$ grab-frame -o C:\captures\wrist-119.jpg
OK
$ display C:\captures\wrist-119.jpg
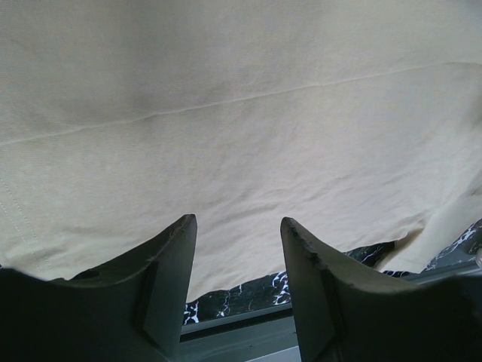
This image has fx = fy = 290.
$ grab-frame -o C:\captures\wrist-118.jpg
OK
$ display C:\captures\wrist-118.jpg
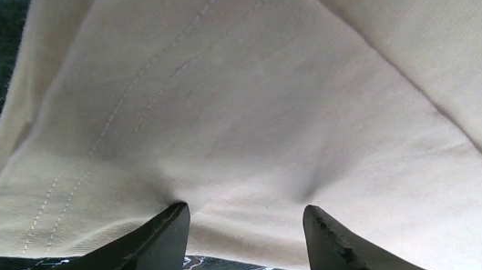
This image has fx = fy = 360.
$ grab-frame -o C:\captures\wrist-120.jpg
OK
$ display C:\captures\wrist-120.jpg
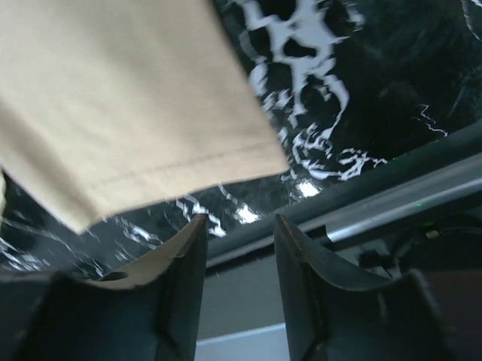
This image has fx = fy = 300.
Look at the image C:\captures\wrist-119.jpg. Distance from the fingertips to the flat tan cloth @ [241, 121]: 7.8 cm.
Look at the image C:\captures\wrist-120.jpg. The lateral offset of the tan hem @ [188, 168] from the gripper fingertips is 3.5 cm to the left.
